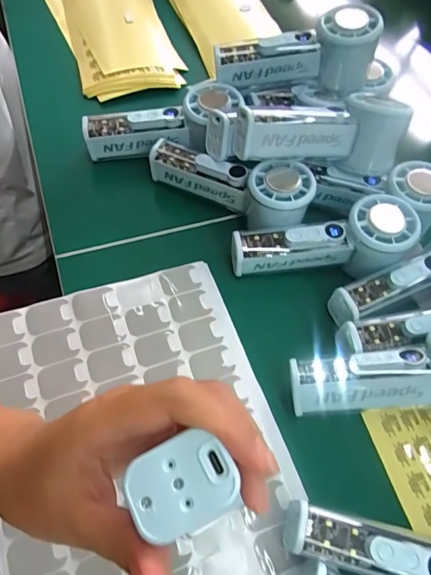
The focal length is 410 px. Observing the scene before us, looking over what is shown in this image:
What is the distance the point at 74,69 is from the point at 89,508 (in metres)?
0.49

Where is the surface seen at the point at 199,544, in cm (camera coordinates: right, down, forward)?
(-1.1, 17.0, 27.0)

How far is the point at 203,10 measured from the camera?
60.4 cm

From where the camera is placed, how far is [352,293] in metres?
0.33

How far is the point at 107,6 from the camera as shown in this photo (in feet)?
1.70

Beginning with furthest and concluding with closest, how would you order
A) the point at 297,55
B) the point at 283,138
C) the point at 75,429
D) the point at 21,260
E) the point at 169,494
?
the point at 21,260
the point at 297,55
the point at 283,138
the point at 75,429
the point at 169,494

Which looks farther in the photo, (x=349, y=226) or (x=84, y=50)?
(x=84, y=50)

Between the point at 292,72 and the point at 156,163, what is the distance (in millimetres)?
163

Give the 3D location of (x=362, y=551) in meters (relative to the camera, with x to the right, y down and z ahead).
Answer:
(0.087, 0.157, 0.244)

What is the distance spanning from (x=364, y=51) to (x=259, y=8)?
0.990 ft

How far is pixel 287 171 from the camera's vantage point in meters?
0.36

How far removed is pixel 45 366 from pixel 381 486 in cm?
26.9

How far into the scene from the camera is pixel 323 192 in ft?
1.27

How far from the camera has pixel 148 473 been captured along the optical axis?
0.486ft

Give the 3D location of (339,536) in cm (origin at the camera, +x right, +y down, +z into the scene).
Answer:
(7.5, 15.1, 24.8)

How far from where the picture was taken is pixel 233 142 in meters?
0.35

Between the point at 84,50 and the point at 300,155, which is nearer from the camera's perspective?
the point at 300,155

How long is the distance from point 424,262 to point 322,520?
212 millimetres

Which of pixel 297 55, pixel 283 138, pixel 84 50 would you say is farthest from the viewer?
pixel 84 50

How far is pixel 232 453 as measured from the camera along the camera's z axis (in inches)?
5.89

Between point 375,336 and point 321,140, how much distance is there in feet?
0.56

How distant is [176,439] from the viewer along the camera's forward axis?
0.500 feet

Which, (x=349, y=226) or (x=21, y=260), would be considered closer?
(x=349, y=226)
